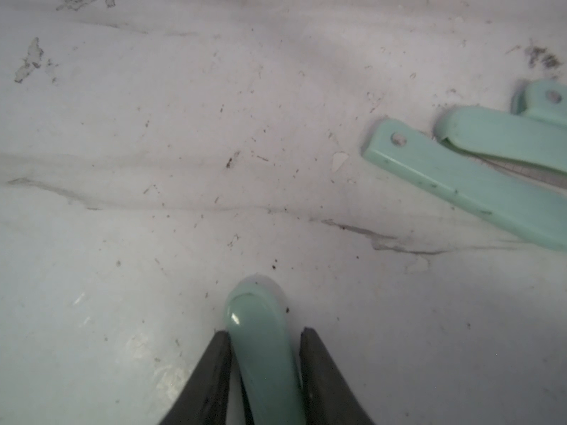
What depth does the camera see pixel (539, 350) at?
10.4 cm.
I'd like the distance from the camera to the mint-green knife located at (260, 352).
8.8 cm.
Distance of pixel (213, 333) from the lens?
9.6 cm.
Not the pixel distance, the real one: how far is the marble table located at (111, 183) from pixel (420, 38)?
17.4 cm.
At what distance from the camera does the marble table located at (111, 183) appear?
10.6 cm.
